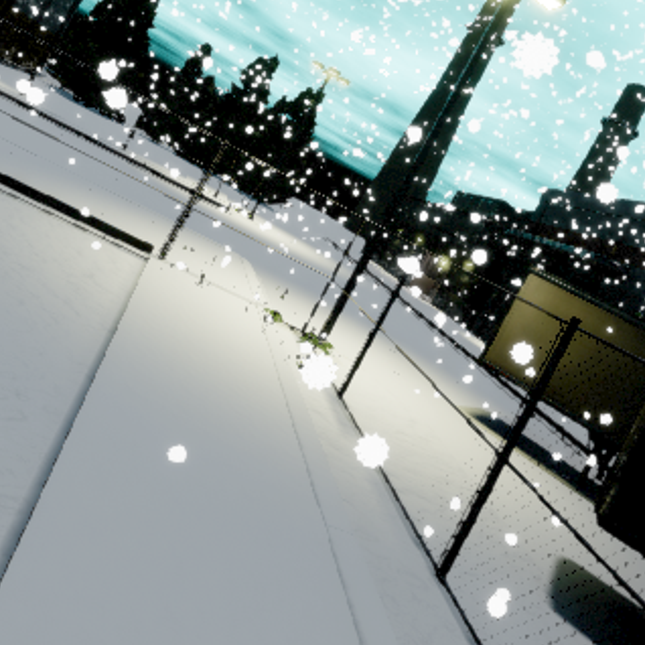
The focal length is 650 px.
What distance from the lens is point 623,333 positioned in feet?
48.4

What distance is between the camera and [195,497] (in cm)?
604

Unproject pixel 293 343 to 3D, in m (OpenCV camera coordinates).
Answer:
(-0.55, 0.35, 14.07)

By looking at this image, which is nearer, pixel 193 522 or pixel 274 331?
pixel 193 522

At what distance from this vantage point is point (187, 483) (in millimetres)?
6199

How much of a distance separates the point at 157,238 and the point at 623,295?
24.1 metres

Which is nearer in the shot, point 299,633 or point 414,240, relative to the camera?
point 299,633

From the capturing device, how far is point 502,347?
1636 centimetres

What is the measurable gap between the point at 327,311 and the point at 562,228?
23172mm

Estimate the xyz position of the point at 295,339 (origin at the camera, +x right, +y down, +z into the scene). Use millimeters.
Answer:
(-521, 271, 14516)

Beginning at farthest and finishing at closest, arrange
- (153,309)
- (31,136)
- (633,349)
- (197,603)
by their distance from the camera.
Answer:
(31,136) > (633,349) > (153,309) > (197,603)

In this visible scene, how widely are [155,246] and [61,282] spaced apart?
5.43m

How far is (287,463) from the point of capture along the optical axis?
303 inches

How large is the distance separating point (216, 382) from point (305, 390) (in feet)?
8.48

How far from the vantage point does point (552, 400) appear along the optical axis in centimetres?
1550

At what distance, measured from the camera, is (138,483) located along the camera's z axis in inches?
229

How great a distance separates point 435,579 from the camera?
7.24m

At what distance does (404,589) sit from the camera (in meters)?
6.71

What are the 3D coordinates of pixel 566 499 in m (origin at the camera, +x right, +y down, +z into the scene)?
(5.19, 3.63, 13.89)

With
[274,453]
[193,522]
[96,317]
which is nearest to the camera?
[193,522]

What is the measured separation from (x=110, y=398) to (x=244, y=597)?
2.74m

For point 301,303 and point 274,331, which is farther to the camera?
point 301,303

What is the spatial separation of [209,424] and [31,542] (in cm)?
311
